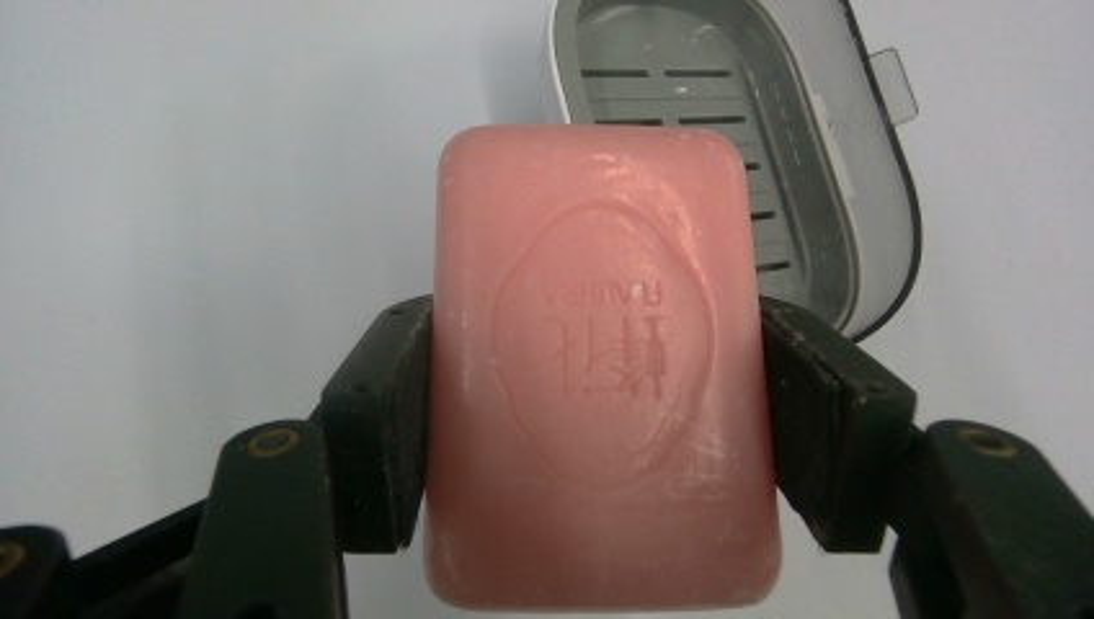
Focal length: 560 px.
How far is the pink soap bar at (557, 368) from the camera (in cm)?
8.1
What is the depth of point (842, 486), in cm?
6.9
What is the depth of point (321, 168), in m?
0.20
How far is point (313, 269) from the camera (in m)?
0.19
